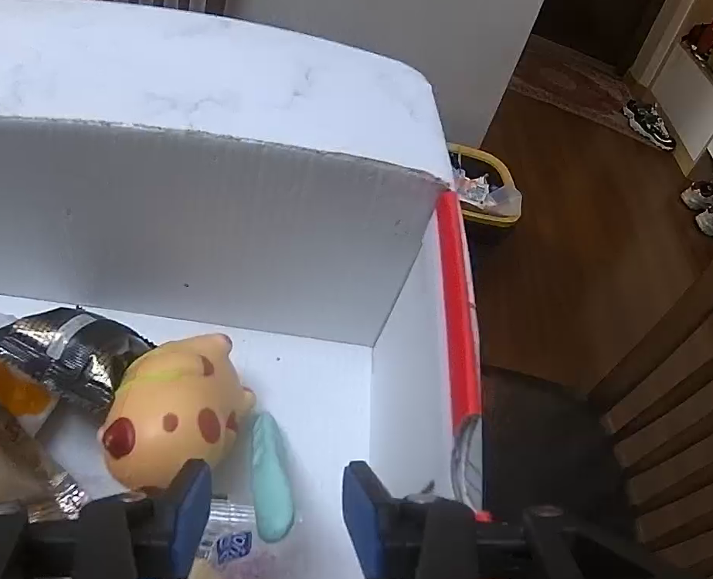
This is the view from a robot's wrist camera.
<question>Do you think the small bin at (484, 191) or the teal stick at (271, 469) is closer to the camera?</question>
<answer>the teal stick</answer>
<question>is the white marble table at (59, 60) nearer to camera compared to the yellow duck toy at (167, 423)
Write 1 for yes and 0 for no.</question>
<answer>0</answer>
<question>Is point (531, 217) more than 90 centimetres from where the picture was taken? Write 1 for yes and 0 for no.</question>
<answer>1</answer>
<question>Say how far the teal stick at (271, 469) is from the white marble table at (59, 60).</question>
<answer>38.2 centimetres</answer>
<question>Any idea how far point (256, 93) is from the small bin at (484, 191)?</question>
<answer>87.1 centimetres</answer>
